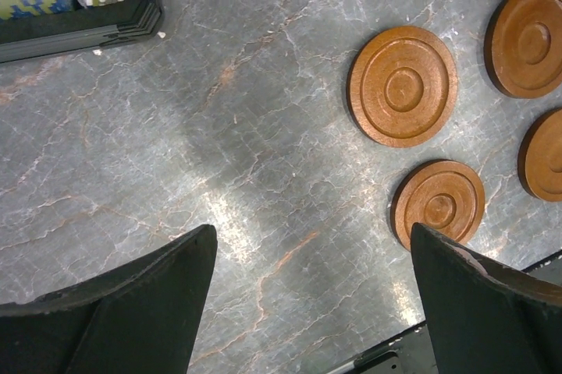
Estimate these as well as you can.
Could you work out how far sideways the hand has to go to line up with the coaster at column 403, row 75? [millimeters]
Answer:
85 mm to the right.
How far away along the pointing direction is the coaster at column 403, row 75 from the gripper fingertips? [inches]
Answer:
7.8 in.
